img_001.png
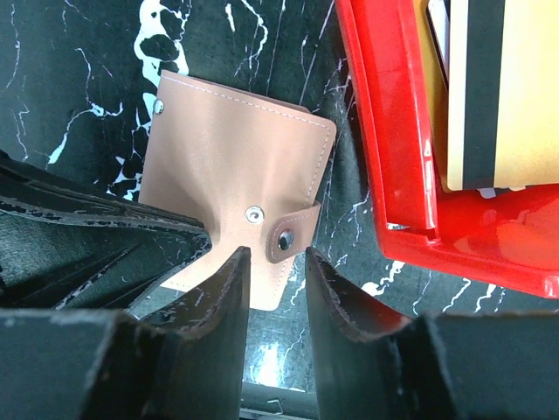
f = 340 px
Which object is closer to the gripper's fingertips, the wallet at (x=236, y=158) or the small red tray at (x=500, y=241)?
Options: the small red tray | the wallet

the wallet

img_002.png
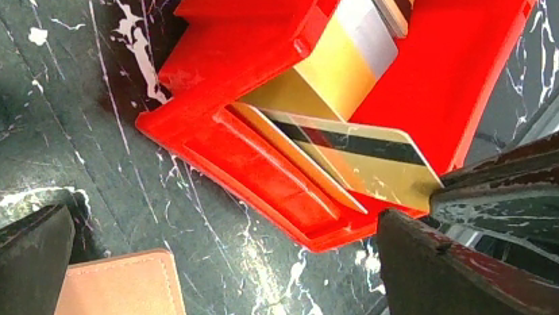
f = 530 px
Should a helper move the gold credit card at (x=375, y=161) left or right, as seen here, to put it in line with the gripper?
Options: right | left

left

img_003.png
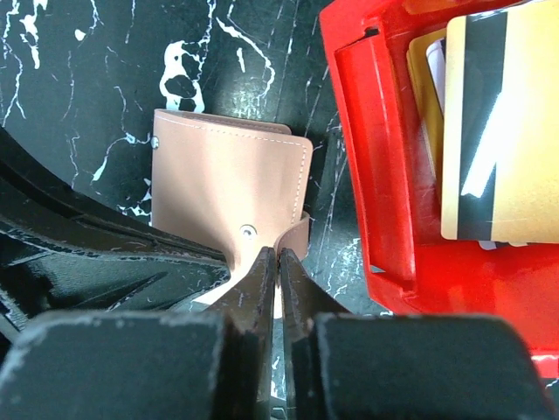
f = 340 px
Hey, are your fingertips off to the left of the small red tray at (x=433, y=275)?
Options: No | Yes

Yes

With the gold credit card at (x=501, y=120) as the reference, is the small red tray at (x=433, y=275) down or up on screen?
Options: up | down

down

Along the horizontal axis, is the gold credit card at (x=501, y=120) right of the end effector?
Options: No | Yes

Yes

